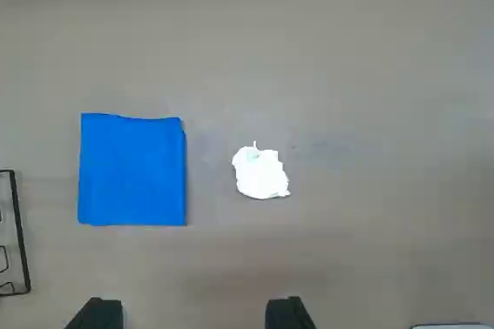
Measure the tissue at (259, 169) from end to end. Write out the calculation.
Actual size ≈ 10.1 cm
Edge pixels: (254, 141), (265, 198)
Apparent size = √((265 - 254)² + (198 - 141)²) = 58 px
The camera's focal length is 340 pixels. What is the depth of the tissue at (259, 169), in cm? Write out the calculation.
Distance = focal length · actual size / apparent size = 340 · 10.1 / 58 = 59.2 cm
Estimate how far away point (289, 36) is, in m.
0.570
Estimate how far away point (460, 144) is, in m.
0.577
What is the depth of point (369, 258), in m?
0.596
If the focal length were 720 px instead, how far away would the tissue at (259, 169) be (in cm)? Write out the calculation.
Distance = focal length · actual size / apparent size = 720 · 10.1 / 58 = 125.4 cm
